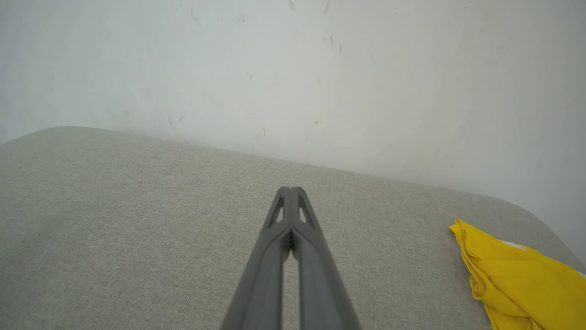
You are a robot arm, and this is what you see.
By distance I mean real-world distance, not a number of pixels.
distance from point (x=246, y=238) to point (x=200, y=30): 430 millimetres
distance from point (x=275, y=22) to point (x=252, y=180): 298 millimetres
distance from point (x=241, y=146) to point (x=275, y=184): 270 millimetres
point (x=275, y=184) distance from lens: 364 millimetres
